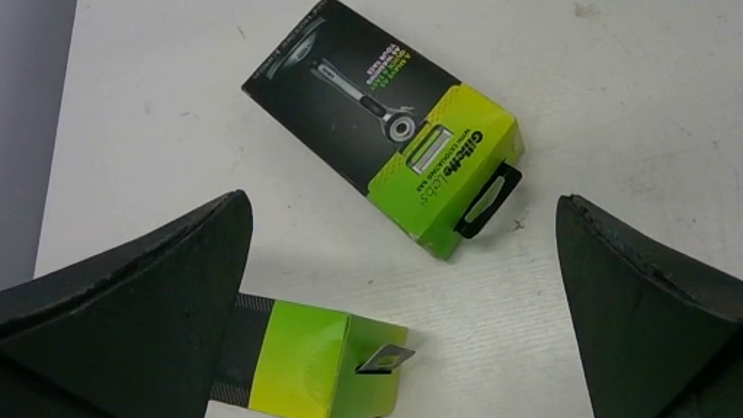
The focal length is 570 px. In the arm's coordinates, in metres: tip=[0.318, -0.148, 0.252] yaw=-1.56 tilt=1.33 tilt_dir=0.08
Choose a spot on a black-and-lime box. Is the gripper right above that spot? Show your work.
Black-and-lime box: at (416, 139)
Going straight down, the gripper lands at: (512, 322)
Error right in the picture ≈ -0.050 m
Error up in the picture ≈ 0.106 m
Picture right, in the arm's axes = (cos(yaw), sin(yaw)) = (cos(-1.56), sin(-1.56)) = (0.011, -1.000)
Picture up, in the arm's axes = (-sin(yaw), cos(yaw)) = (1.000, 0.011)
Move = error right × picture right + error up × picture up = -0.050 × (0.011, -1.000) + 0.106 × (1.000, 0.011) = (0.105, 0.051) m
Target = tip + move = (0.318, -0.148) + (0.105, 0.051) = (0.423, -0.097) m
Distance to move = √(0.105² + 0.051²) = 0.117 m
Lined up (within 0.02 m)? 0.117 ≥ 0.02, so no
